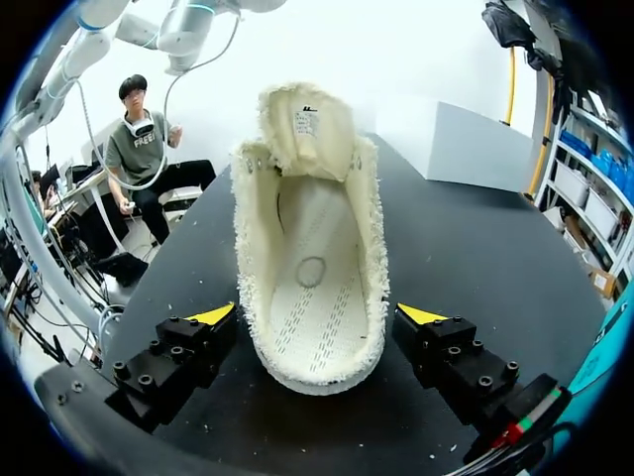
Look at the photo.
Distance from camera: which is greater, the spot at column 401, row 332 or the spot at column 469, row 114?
spot at column 469, row 114
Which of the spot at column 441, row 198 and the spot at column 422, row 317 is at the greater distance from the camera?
spot at column 441, row 198
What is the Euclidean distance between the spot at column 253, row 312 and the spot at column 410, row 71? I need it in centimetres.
163
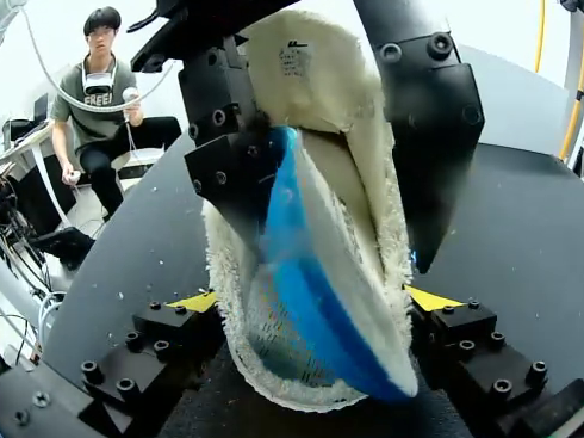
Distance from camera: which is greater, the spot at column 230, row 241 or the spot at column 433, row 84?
spot at column 230, row 241
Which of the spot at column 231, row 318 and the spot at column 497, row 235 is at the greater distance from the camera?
spot at column 497, row 235
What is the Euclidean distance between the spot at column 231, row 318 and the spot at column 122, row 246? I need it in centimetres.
14
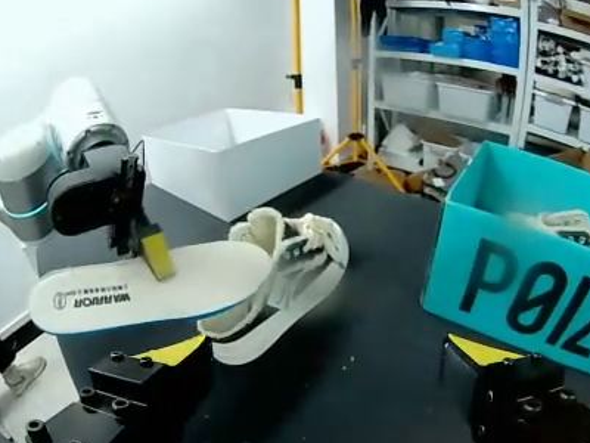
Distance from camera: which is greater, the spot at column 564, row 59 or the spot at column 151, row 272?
spot at column 564, row 59
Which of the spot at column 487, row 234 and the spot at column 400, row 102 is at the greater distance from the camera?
spot at column 400, row 102
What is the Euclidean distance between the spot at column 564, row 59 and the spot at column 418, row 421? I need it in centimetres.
214
